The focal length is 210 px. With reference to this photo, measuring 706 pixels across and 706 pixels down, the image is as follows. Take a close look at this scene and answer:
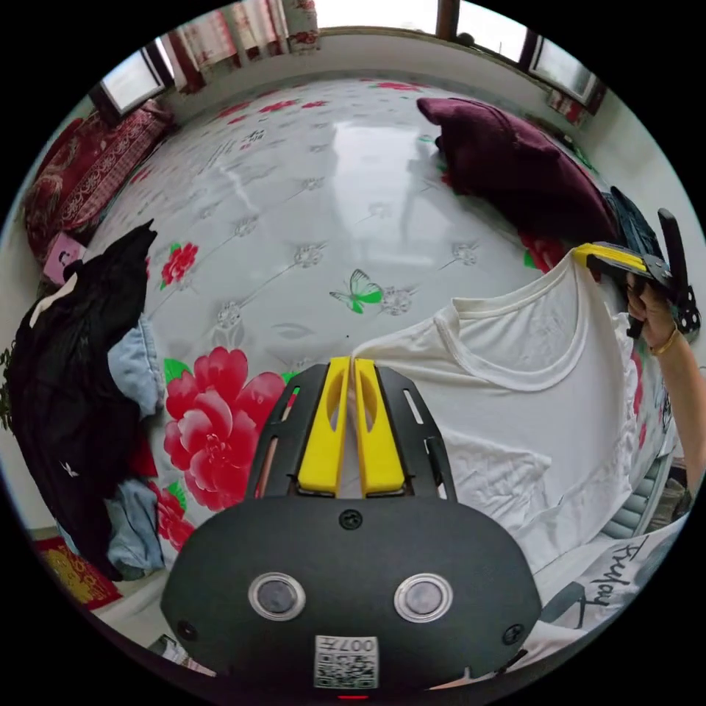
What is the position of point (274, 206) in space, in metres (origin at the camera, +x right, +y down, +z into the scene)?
(-0.141, -0.261, 0.281)

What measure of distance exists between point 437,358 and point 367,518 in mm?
219

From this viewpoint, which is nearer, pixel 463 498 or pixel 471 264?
pixel 463 498

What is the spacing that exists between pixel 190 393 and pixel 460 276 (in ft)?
1.353

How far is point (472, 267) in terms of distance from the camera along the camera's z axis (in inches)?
10.01

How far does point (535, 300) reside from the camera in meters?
0.245

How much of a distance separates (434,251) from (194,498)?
512 millimetres

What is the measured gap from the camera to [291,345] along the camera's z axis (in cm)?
23.9

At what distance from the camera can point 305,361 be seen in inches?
9.25

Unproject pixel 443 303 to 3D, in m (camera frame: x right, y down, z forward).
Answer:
(0.111, -0.071, 0.245)

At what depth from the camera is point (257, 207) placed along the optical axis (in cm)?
28.3

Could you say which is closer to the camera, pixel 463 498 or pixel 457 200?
pixel 463 498

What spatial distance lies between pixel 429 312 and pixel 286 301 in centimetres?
18.1

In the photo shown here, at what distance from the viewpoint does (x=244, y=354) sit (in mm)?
239

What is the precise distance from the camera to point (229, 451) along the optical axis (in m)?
0.219

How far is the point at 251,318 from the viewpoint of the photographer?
24.7 cm

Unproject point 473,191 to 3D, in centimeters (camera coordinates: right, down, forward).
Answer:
(22.1, -31.7, 27.6)

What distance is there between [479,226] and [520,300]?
5.59 inches

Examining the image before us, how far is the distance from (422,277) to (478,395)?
166 millimetres

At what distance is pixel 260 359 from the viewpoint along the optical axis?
237mm
